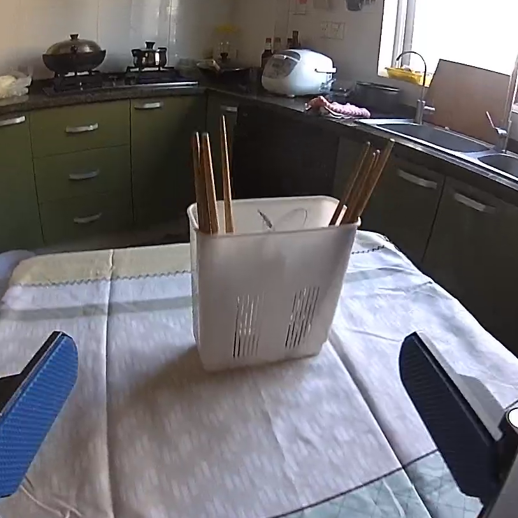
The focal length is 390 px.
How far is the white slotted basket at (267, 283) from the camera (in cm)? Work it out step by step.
Real size ≈ 13.8 cm
Opposite edges: (191, 286), (343, 279)
Size in pixels = √((343 − 191)² + (286 − 279)²) = 152 px
Distance from the camera = focal length × real size ÷ size in pixels = 390 × 13.8 ÷ 152 = 35.4 cm
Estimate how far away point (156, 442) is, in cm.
29.1
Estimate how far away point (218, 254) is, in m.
0.30
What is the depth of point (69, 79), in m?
1.73
